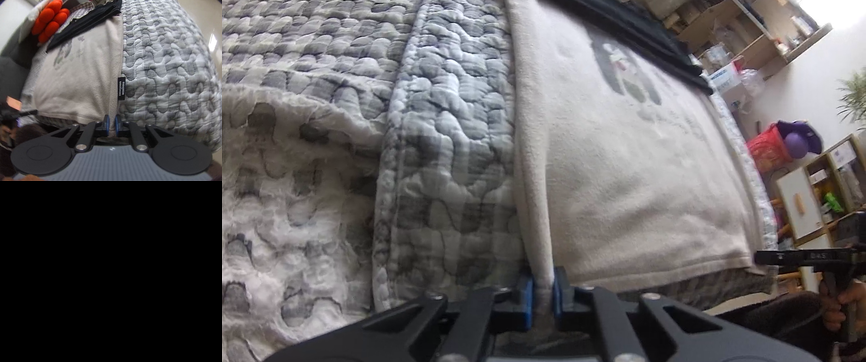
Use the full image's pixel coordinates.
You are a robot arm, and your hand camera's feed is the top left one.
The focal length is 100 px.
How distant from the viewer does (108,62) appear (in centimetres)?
18.9

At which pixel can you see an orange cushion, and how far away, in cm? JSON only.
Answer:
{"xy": [50, 25], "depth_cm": 56.6}

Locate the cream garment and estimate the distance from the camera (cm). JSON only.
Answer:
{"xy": [77, 83], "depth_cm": 21.9}

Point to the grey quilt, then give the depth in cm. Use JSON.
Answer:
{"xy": [166, 69], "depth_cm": 13.7}

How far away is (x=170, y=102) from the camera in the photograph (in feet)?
0.415

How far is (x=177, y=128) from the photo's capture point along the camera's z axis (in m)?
0.118

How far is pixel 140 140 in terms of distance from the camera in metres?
0.065

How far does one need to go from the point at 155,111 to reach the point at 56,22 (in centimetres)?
87.6

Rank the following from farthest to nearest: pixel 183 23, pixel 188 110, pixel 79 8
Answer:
pixel 79 8
pixel 183 23
pixel 188 110

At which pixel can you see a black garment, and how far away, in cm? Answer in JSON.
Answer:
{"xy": [88, 19], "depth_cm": 30.8}

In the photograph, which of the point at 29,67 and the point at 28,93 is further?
the point at 29,67

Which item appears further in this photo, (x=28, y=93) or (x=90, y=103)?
(x=28, y=93)

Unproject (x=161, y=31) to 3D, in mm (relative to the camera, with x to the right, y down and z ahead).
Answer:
(97, -119, 161)

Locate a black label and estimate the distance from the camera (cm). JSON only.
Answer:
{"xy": [121, 89], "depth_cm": 15.9}

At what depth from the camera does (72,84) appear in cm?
22.9

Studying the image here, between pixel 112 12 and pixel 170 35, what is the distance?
0.591ft

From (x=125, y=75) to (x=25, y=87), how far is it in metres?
0.809

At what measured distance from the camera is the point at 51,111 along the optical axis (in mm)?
260

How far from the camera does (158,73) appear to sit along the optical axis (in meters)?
0.142

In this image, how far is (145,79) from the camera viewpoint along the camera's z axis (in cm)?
14.9

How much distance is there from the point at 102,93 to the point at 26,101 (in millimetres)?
574

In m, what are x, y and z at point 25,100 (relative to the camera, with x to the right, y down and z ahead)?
(-0.551, 0.052, 0.486)
